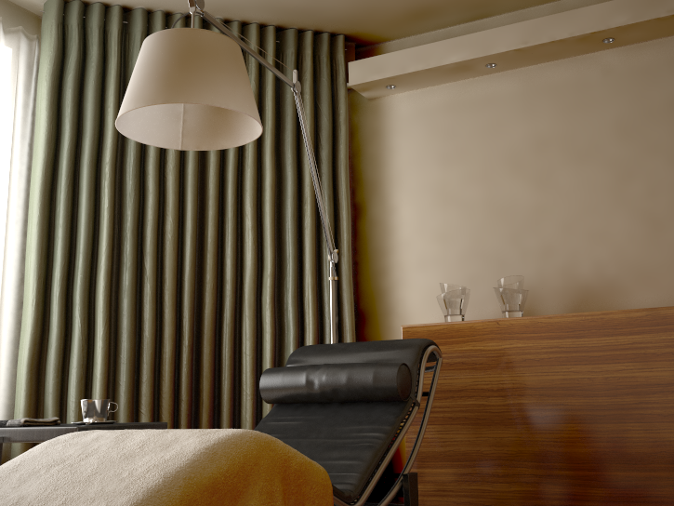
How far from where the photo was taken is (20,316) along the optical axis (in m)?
3.69

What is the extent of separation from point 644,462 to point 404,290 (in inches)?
57.3

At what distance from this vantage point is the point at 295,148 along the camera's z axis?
4.11 m

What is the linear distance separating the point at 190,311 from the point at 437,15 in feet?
6.26

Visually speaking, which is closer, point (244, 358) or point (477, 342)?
point (477, 342)

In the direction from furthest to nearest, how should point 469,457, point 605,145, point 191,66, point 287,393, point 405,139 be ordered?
point 405,139, point 605,145, point 469,457, point 287,393, point 191,66

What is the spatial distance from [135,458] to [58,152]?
2.31 m

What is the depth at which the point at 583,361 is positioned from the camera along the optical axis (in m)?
3.24

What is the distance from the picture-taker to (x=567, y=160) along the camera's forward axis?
383 centimetres

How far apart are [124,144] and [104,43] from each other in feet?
1.76

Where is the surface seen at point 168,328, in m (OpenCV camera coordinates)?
(-0.76, 0.34, 3.77)

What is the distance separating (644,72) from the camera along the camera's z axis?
3715 millimetres

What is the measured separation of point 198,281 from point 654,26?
2.39m

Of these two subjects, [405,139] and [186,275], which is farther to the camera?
[405,139]

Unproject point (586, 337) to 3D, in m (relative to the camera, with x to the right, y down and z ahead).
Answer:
(0.98, 0.33, 3.25)

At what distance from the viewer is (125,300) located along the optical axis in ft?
12.2

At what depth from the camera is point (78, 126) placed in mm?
3856

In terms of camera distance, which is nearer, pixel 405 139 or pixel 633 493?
pixel 633 493

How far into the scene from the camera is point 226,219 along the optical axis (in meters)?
3.98

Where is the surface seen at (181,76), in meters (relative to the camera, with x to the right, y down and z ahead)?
(-0.45, -0.51, 2.37)

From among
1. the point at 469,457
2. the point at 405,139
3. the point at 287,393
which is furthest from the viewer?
the point at 405,139

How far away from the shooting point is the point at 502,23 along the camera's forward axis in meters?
4.10

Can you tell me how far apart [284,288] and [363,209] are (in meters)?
0.65
